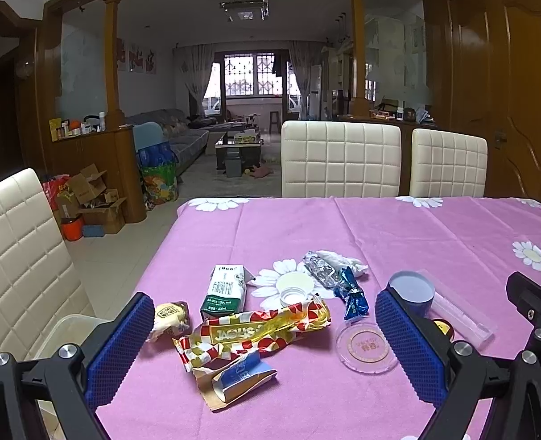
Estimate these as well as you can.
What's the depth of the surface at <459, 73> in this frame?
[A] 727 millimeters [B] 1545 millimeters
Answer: B
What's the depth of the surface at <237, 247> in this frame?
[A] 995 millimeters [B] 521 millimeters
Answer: B
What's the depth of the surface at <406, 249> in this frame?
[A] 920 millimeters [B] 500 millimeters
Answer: B
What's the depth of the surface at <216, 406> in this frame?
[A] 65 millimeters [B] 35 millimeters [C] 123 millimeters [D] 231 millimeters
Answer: D
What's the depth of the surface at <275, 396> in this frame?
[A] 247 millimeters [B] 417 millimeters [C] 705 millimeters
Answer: A
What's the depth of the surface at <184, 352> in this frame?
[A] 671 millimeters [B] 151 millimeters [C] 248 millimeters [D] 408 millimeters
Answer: C
